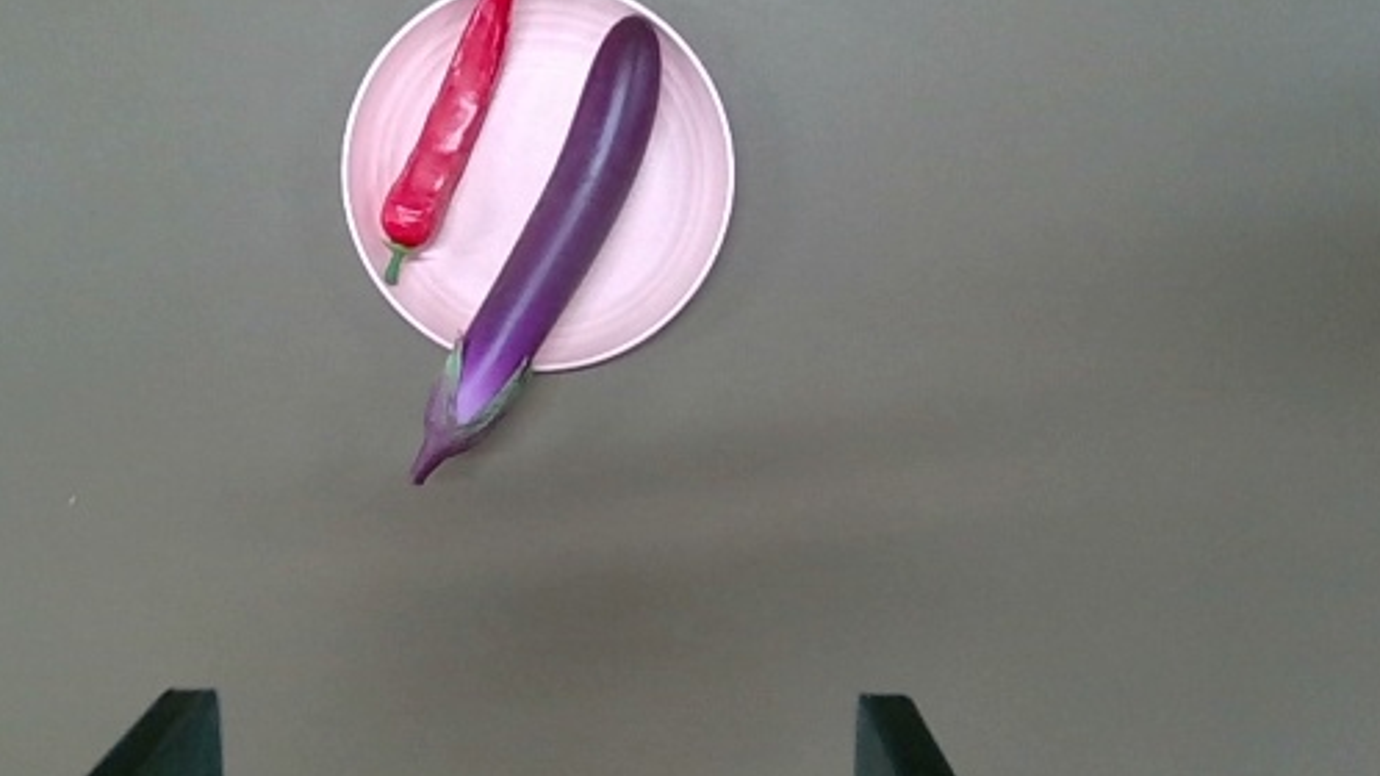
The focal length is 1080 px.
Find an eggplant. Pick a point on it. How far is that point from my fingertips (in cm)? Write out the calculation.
Where the fingertips would meet: pixel (542, 717), depth ≈ 16.4 cm
Eggplant: pixel (486, 369), depth ≈ 52.2 cm
Forward = object depth - fingertip depth = 52.2 - 16.4 = 35.8 cm
Right of the fingertips ≈ -5.0 cm
Down from the fingertips ≈ -3.4 cm
Straight-line distance = √(forward² + right² + down²) = √(35.8² + (-5.0)² + (-3.4)²) = 36.3 cm
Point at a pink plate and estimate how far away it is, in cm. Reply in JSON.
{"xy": [666, 242], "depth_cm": 55.7}
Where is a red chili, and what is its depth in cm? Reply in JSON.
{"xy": [414, 209], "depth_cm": 53.7}
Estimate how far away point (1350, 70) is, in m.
0.548
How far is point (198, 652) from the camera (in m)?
0.593
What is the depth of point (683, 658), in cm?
58.8
